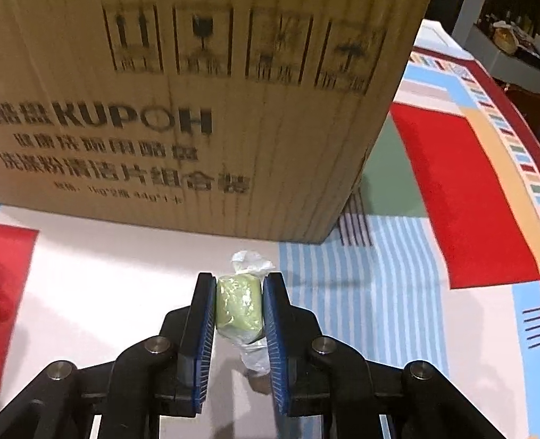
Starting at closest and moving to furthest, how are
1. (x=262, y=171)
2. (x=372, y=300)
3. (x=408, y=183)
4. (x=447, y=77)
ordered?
1. (x=262, y=171)
2. (x=372, y=300)
3. (x=408, y=183)
4. (x=447, y=77)

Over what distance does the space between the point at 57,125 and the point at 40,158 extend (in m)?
0.031

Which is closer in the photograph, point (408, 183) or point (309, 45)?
point (309, 45)

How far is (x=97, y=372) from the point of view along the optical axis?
0.068m

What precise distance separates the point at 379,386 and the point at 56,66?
5.39 inches

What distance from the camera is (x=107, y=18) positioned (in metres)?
0.073

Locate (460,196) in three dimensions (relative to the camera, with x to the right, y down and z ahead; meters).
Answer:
(0.151, -0.015, 0.227)

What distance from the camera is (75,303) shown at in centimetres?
15.0

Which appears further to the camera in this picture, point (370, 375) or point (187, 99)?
point (187, 99)

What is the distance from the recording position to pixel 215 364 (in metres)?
0.147

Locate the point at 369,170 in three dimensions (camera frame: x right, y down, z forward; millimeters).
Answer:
(73, -34, 230)

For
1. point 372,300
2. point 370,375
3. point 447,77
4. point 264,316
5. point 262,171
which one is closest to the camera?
point 370,375

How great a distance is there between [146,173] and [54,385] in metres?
0.099

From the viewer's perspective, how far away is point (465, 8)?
70.27 inches

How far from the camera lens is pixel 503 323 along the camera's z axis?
6.73 inches

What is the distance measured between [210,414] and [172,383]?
3.22 inches

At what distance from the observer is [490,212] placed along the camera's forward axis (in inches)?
8.78

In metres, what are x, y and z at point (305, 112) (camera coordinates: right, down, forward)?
(0.012, -0.035, 0.104)

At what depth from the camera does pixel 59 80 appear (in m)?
0.090

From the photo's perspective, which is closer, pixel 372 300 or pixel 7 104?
pixel 7 104

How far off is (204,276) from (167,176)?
0.050 m

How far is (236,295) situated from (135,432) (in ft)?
0.219

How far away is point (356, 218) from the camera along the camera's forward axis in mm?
205
